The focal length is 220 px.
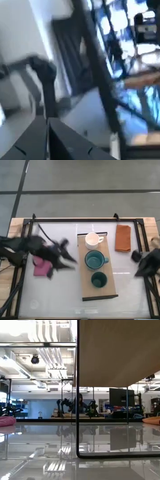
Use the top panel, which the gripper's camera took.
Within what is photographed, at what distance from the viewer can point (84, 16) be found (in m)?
0.683

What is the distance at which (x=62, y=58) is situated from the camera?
10.603ft

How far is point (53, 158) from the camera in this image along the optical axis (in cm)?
9.1

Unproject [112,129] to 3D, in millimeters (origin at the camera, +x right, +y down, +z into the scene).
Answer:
(102, 166, 775)

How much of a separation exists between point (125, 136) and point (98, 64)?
0.258 metres

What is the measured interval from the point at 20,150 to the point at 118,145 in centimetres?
73.4

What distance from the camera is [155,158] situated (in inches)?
28.12

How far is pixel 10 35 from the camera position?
320.4 cm

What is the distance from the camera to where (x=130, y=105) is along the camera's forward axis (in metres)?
0.750

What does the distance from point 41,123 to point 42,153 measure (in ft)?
0.091

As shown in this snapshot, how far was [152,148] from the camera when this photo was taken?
0.759m

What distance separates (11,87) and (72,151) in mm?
3572

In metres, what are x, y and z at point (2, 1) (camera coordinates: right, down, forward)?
(-1.113, -1.135, 3.118)

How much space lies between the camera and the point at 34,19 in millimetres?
3051

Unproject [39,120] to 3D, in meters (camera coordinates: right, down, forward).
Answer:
(-0.018, 0.018, 0.097)

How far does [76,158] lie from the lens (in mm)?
68
